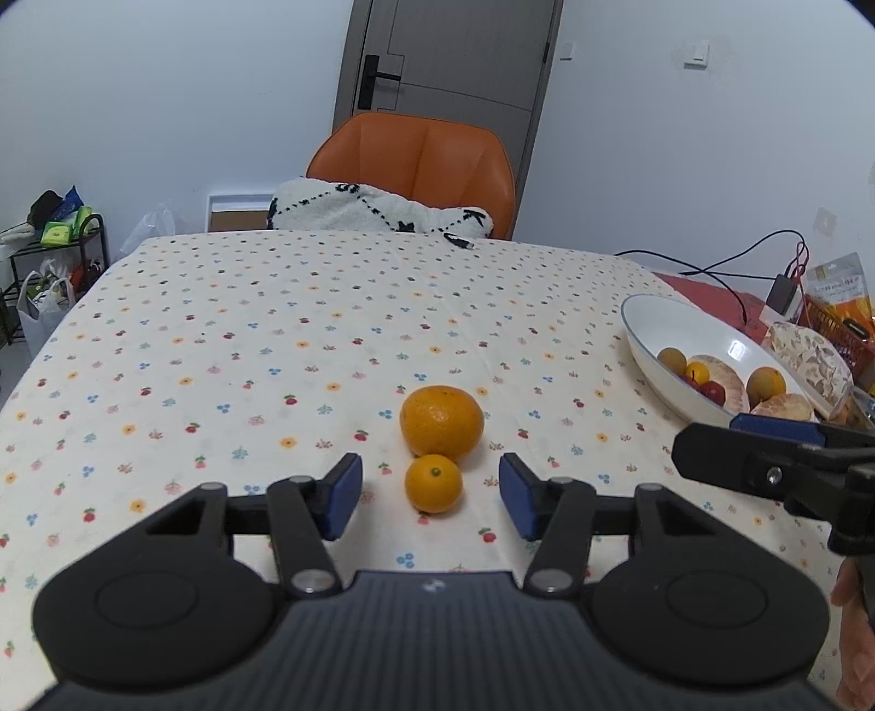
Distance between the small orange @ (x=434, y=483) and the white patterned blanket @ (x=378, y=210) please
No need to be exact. around 73 cm
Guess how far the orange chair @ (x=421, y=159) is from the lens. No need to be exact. around 87 cm
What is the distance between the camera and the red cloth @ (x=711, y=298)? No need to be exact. around 56 cm
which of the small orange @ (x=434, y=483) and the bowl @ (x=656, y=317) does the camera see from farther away the bowl
